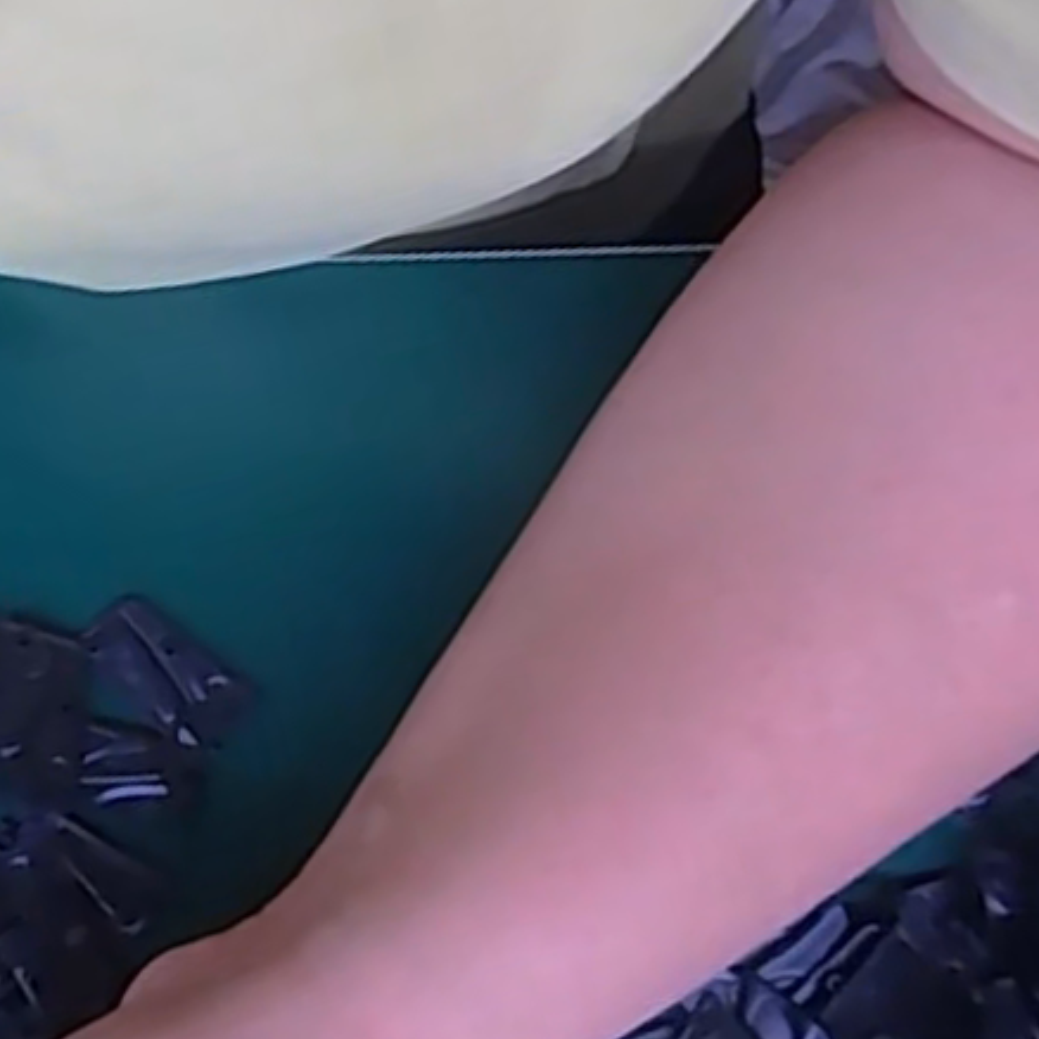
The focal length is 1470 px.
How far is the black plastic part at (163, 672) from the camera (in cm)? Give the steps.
Opposite edges: (91, 623), (226, 734)
Real span ~ 3.3 cm
Span in the image = sqrt((226 - 91)**2 + (734 - 623)**2) = 175 px
Depth = focal length * real span / span in the image = 1470 * 3.3 / 175 = 27.7 cm
